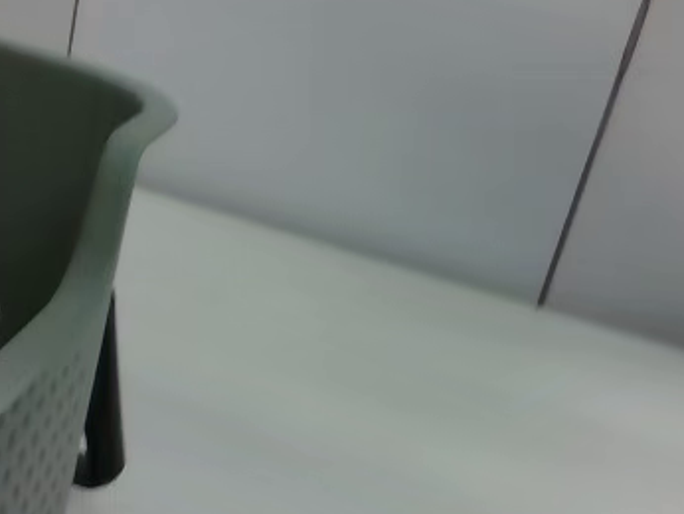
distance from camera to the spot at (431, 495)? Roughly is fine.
around 56 centimetres

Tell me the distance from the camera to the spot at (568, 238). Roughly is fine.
around 89 centimetres

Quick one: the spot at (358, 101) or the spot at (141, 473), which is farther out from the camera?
the spot at (358, 101)

